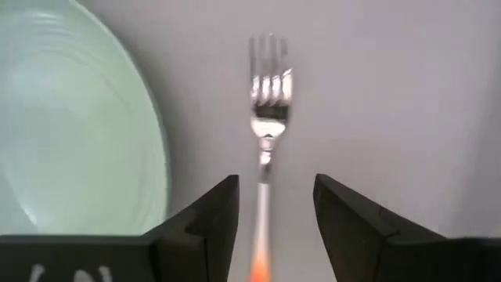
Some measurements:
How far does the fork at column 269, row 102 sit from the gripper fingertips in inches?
3.0 inches
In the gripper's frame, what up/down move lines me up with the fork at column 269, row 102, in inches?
0.9 inches up
